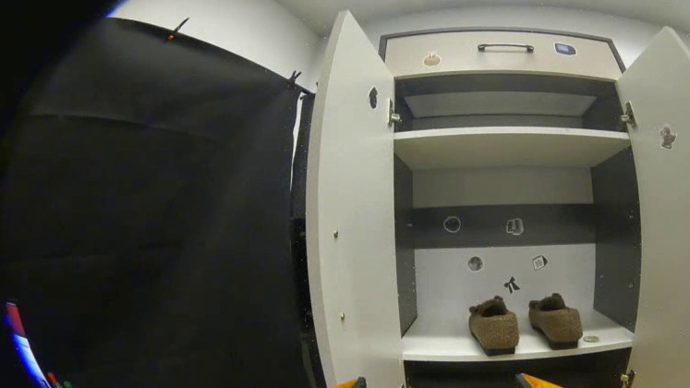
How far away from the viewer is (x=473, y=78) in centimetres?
54.5

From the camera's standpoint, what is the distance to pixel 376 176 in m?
0.449

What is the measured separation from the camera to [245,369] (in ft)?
2.641

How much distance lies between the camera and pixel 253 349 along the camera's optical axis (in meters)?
0.868

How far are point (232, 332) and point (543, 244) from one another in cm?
98.1

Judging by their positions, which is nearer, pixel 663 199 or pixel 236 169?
pixel 663 199

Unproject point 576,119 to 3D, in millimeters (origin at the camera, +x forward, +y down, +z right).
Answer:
(625, -282, 610)

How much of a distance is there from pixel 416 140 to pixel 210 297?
0.763 m

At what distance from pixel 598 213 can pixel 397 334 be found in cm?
59.6

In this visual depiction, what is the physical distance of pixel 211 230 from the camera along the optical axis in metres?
0.877

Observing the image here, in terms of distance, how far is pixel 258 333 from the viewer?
912 millimetres

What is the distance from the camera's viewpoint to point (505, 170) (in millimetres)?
683

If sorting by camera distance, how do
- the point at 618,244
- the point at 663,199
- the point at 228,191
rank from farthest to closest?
the point at 228,191
the point at 618,244
the point at 663,199

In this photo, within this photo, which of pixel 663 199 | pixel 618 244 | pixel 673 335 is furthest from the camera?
pixel 618 244

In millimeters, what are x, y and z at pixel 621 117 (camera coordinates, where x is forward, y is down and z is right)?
(382, -218, 510)

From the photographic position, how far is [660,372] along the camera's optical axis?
0.505 feet

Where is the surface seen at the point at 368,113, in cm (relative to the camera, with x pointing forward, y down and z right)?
(43.5, -13.9, 2.7)

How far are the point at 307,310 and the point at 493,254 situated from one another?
2.729ft

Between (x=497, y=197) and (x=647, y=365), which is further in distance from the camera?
(x=497, y=197)

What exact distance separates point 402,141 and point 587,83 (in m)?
0.435

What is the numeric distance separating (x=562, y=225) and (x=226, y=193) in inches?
39.79

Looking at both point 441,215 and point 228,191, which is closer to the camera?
point 441,215

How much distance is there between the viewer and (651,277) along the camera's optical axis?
0.855ft
